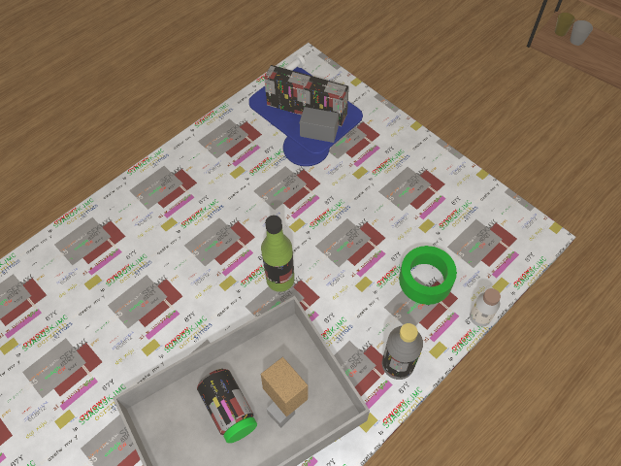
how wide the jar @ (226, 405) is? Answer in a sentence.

The breadth of the jar @ (226, 405) is about 67 millimeters.

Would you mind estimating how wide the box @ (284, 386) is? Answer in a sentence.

The width of the box @ (284, 386) is 64 millimeters.

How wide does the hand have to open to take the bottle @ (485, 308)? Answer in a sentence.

The physical width of the bottle @ (485, 308) comes out to 43 millimeters.

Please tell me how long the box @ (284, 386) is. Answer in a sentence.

The longest visible dimension of the box @ (284, 386) is 91 millimeters.

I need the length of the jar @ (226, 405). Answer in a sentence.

The real-world length of the jar @ (226, 405) comes to approximately 128 millimeters.

